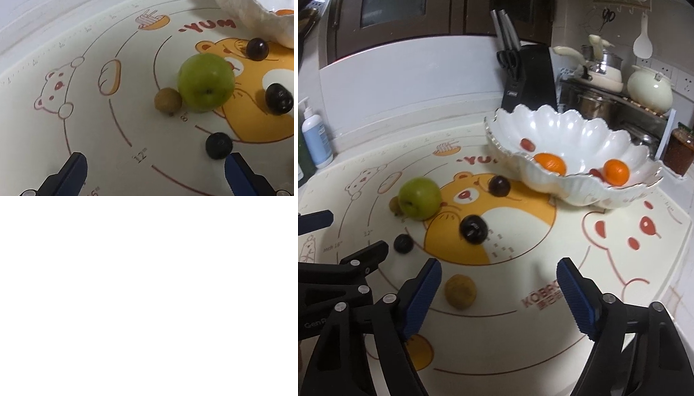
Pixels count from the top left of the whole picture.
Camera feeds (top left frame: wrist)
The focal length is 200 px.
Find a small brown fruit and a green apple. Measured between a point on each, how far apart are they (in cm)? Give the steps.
Small brown fruit: pixel (168, 100), depth ~ 16.4 cm
Green apple: pixel (206, 82), depth ~ 14.7 cm
Difference across the image ~ 3.1 cm
Depth difference = 16.4 - 14.7 = 1.7 cm
Total distance = sqrt(difference across the image**2 + depth difference**2) = sqrt(3.1**2 + 1.7**2) = 3.5 cm
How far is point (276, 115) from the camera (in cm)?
16.2
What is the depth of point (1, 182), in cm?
14.1
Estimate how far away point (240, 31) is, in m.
0.254
